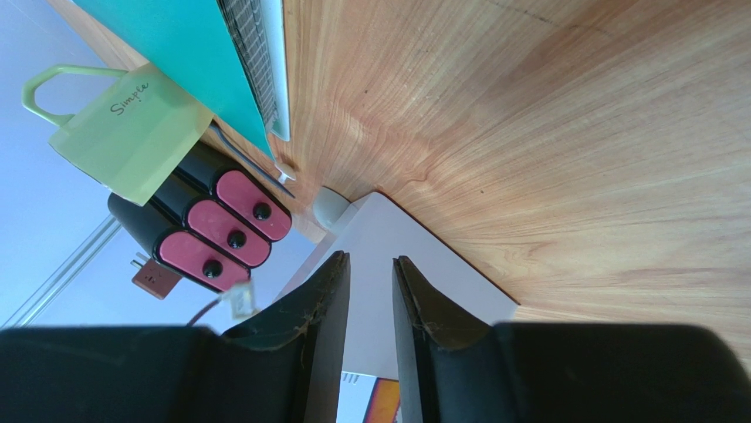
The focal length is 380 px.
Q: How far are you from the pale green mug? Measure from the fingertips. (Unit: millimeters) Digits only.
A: 250
